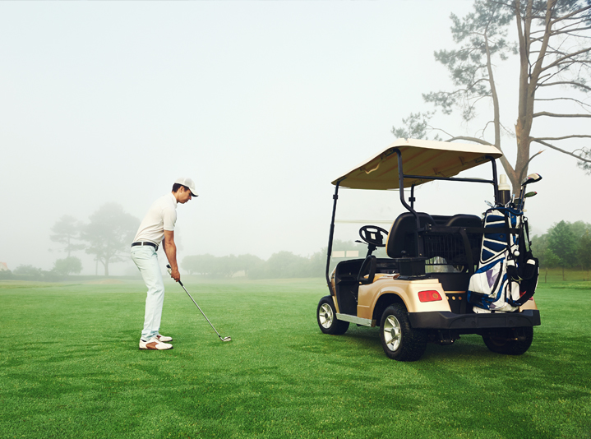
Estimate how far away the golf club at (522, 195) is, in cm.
424.2
